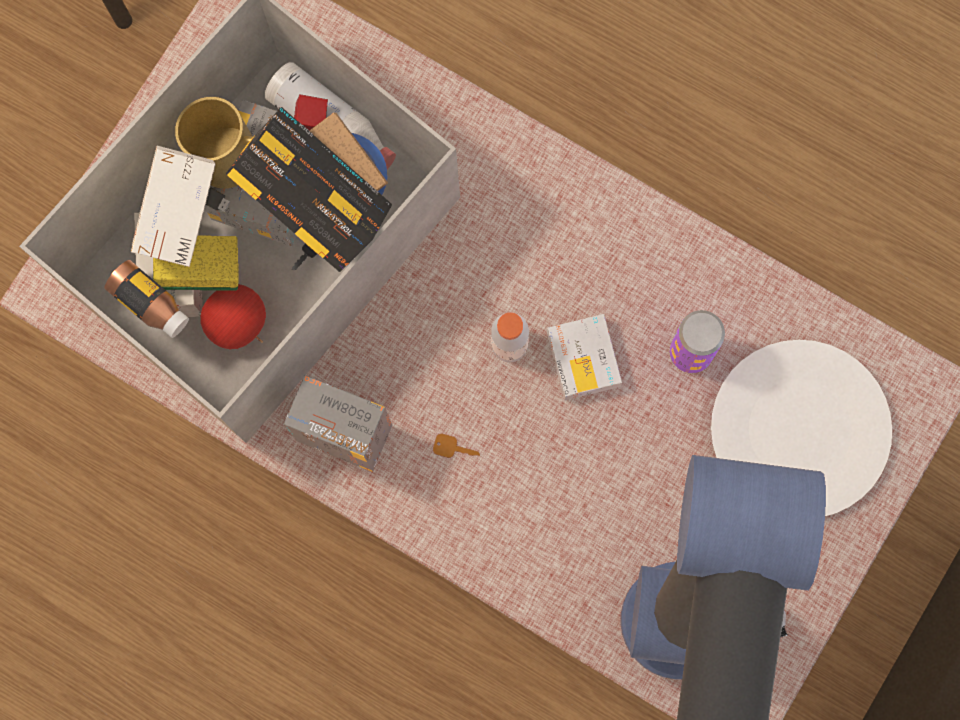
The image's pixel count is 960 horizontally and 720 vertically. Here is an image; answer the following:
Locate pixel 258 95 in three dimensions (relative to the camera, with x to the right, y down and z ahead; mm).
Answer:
(-276, -329, 2441)

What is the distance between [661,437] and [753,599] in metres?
0.695

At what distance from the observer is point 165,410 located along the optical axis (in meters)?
3.026

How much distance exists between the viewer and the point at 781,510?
1.660m

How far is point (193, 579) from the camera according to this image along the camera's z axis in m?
2.981

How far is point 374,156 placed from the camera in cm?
227.4

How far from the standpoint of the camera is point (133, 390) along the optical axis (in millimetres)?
3032

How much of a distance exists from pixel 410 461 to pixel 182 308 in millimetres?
329

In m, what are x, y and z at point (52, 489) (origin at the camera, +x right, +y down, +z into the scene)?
(-0.656, 0.199, 3.007)

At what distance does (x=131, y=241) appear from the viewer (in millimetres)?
2412

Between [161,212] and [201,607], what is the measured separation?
0.976 m

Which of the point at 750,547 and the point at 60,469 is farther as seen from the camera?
the point at 60,469

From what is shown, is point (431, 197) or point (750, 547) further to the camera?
point (431, 197)

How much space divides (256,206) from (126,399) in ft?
2.564

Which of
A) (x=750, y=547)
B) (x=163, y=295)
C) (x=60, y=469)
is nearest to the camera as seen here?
(x=750, y=547)

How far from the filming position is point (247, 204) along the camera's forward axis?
2342mm

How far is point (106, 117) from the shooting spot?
3.106 m

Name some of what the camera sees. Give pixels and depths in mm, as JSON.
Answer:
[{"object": "bottle", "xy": [146, 299], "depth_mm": 2256}, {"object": "block", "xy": [310, 110], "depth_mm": 2271}]
